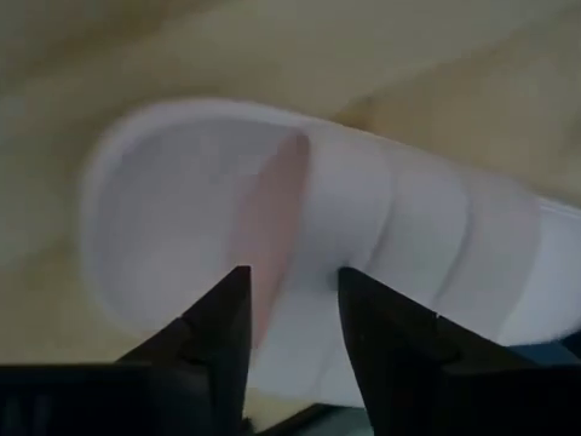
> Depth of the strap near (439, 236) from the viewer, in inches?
5.1 in.
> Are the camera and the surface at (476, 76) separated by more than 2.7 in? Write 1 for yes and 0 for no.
1
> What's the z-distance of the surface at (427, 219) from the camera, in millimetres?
126 mm.
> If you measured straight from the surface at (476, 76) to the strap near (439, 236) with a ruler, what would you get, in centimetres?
8.1 cm.
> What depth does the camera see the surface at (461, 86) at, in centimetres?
16.7 cm.
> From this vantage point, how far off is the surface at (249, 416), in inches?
7.9 in.
